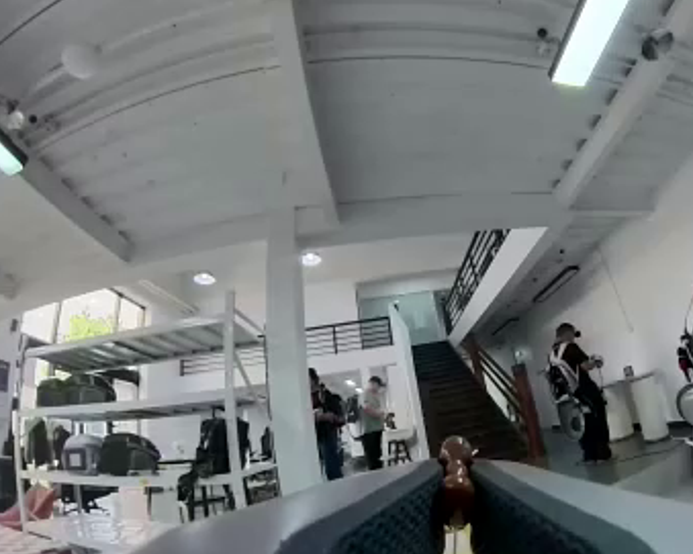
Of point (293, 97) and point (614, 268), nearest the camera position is point (293, 97).
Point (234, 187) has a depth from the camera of 2.31 meters.
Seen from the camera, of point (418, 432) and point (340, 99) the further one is point (418, 432).
